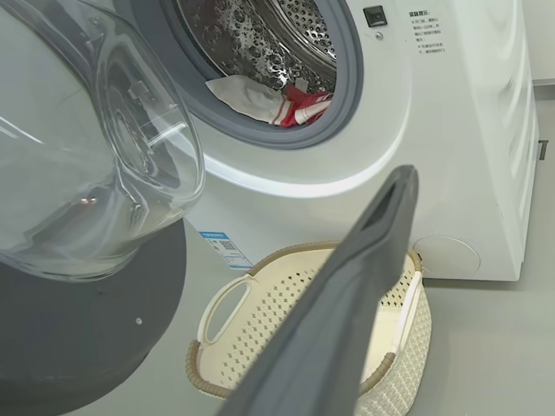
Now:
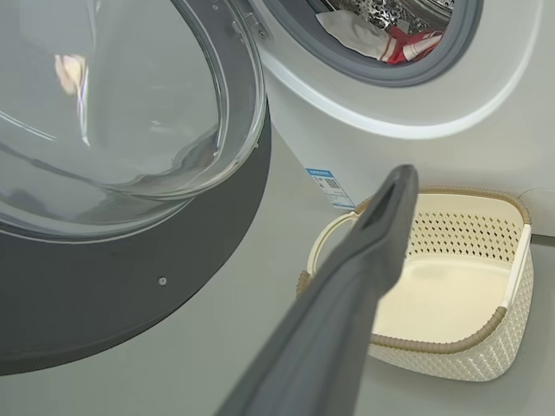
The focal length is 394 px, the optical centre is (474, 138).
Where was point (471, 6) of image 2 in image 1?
[353, 80]
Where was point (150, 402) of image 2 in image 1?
out of view
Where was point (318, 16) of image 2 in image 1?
[208, 83]
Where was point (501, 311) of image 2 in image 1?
[389, 356]
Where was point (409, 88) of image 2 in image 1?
[302, 150]
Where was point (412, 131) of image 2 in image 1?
[307, 189]
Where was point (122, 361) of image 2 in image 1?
out of view
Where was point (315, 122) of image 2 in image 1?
[208, 184]
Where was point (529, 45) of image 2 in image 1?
[406, 113]
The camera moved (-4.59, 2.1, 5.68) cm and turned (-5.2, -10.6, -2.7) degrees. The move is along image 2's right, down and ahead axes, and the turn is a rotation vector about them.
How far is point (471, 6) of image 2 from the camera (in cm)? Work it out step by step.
Same point in image 1: (353, 80)
Lens distortion: small
Corrected for the turn = (353, 80) rotated by (5.2, 10.6, 2.7) degrees = (431, 42)
Shift in x = 431 − 471 = -40 px
Pixels from centre = 431 − 474 = -43 px
Depth = (focal length × move right − pixels from centre × move ahead) ÷ shift = (394 × (-4.59) − (-43) × 5.68) ÷ (-40) = (-1808.46 − (-244.24)) ÷ (-40) = -1564.22 ÷ (-40) = 39.1 cm
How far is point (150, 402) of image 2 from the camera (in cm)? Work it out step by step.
Same point in image 1: out of view, so can't triangulate
Estimated depth ≈ 55.6 cm
